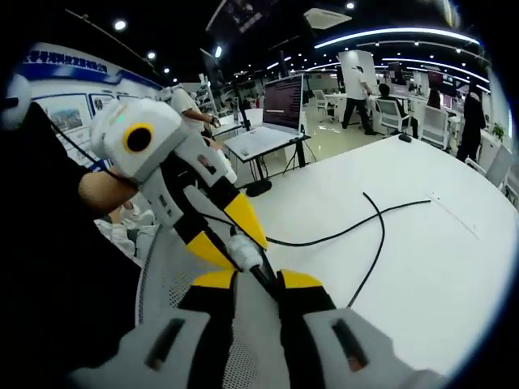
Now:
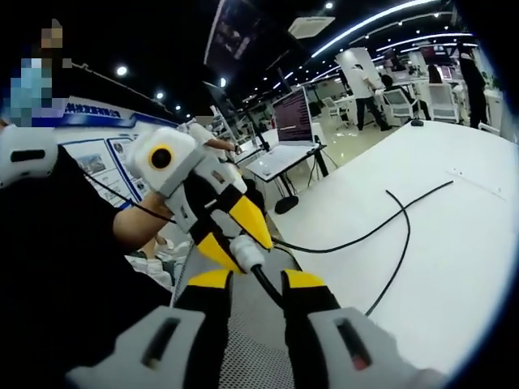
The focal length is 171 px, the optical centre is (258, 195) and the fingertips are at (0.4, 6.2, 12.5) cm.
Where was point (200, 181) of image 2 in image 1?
[182, 164]
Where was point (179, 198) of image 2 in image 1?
[157, 185]
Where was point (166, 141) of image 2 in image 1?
[148, 118]
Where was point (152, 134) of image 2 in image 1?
[132, 107]
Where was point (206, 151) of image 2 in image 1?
[190, 130]
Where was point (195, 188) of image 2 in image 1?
[175, 172]
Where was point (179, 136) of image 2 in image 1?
[163, 111]
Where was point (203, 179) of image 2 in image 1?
[185, 162]
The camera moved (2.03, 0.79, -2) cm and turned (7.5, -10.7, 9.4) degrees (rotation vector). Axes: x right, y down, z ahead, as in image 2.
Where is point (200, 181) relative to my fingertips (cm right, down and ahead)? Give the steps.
Match in image 1: (182, 164)
Lens distortion: too large to triangulate
Depth by eye ≈ 18.8 cm
Right of the camera ≈ -6.7 cm
Down from the camera ≈ -1.7 cm
From the fingertips = (right, down, depth) - fingertips = (-6.7, -1.7, 18.8) - (0.4, 6.2, 12.5) = (-7.1, -7.9, 6.3) cm
Between the fingers? no
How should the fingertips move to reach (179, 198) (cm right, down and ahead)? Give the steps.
Match in image 1: (157, 185)
Lens distortion: too large to triangulate
Depth by eye ≈ 18.4 cm
Right of the camera ≈ -9.2 cm
Down from the camera ≈ 0.4 cm
From the fingertips = (right, down, depth) - fingertips = (-9.2, 0.4, 18.4) - (0.4, 6.2, 12.5) = (-9.6, -5.8, 5.9) cm
Between the fingers? no
